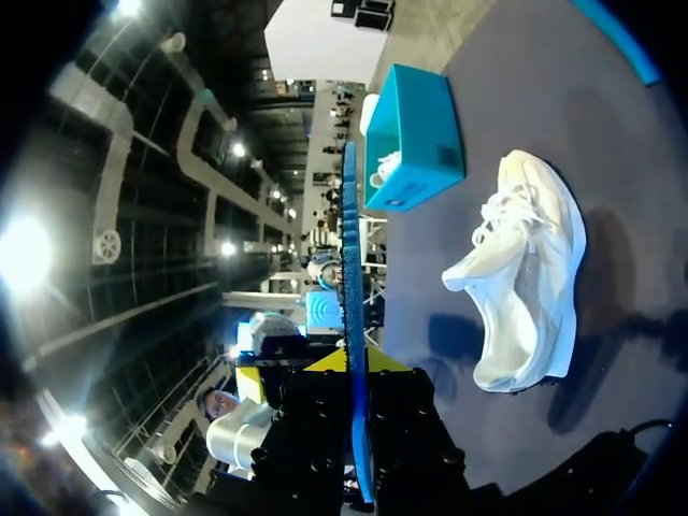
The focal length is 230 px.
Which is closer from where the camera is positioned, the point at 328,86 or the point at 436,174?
the point at 436,174

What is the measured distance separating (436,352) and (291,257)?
7.333 meters

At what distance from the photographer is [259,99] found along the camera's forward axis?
5.662m

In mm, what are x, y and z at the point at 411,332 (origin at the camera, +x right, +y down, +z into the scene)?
(165, 217, 684)

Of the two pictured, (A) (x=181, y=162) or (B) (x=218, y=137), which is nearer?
(A) (x=181, y=162)

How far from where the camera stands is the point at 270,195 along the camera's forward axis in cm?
727.9

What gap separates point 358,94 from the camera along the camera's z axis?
18.374 feet

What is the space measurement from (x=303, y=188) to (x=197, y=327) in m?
5.593

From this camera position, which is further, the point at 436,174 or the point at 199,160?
the point at 199,160

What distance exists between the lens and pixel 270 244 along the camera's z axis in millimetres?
7300

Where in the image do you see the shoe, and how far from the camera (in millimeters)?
(526, 269), 159 millimeters

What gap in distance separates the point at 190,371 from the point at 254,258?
14.075 feet

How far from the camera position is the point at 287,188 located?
732.1 cm

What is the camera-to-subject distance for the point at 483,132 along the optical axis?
1.055ft

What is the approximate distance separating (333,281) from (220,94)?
6720 millimetres

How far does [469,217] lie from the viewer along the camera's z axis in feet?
1.306

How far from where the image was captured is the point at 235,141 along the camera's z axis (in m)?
6.034

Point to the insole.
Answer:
[353, 300]

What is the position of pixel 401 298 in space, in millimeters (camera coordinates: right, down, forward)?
(151, 121, 790)
